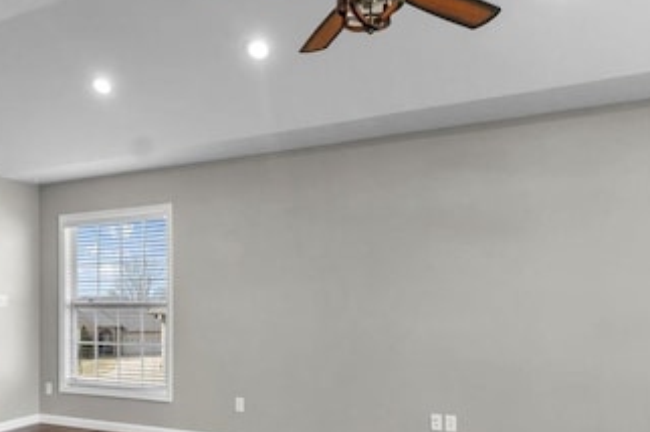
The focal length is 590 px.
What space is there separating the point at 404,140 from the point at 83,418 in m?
3.98

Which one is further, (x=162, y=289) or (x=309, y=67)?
(x=162, y=289)

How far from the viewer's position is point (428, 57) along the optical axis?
397 centimetres

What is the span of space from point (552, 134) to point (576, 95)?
362mm

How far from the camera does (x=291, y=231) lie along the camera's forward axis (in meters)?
5.02

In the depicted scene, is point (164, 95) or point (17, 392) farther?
point (17, 392)

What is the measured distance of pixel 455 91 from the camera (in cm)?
414

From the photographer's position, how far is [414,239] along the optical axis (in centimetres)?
470

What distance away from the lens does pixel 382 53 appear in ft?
13.1

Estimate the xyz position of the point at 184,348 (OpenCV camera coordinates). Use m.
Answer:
(-1.29, 1.21, 5.19)

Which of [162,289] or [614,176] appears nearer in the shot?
[614,176]

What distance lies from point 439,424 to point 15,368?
401 cm

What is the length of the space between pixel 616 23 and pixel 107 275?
4499 mm

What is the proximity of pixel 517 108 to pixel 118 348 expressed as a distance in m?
4.01

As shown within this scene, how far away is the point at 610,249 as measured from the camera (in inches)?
170

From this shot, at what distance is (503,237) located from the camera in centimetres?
452

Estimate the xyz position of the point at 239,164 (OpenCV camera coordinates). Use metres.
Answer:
(-0.78, -0.44, 5.25)

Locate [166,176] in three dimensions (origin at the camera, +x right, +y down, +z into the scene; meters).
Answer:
(-1.50, -0.36, 5.46)

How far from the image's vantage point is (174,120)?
4.61m

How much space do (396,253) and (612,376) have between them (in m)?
1.64

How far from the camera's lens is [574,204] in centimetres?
441
